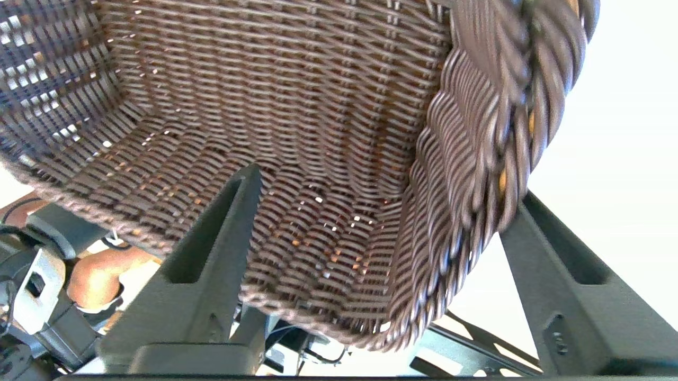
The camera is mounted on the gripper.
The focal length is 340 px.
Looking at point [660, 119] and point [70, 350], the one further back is point [70, 350].
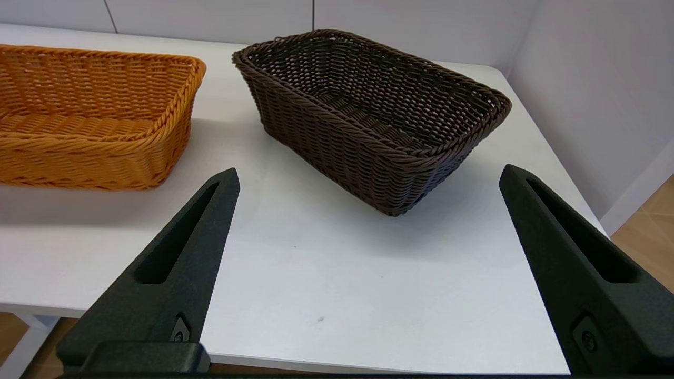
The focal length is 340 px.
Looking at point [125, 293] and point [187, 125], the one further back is point [187, 125].
